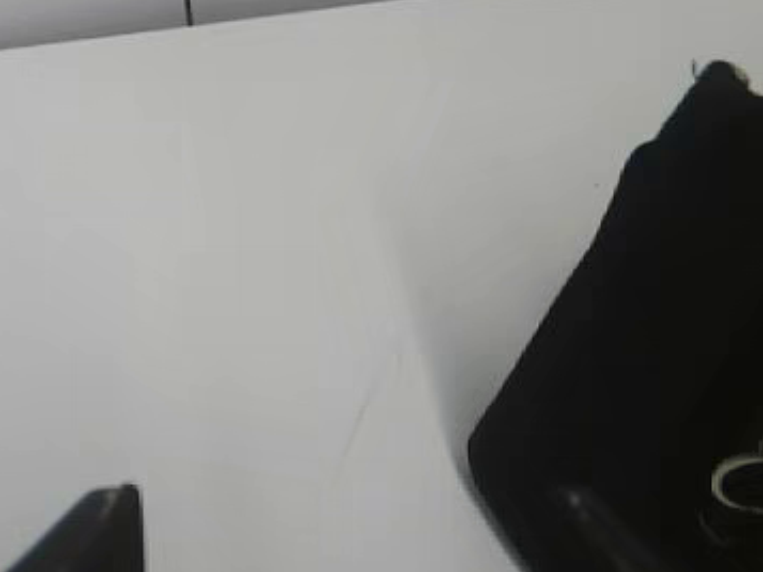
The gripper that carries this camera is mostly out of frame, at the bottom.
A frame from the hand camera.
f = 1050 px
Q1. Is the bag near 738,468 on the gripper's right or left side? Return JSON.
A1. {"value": "right"}

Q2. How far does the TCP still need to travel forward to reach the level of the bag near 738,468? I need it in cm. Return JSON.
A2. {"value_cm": 12.4}

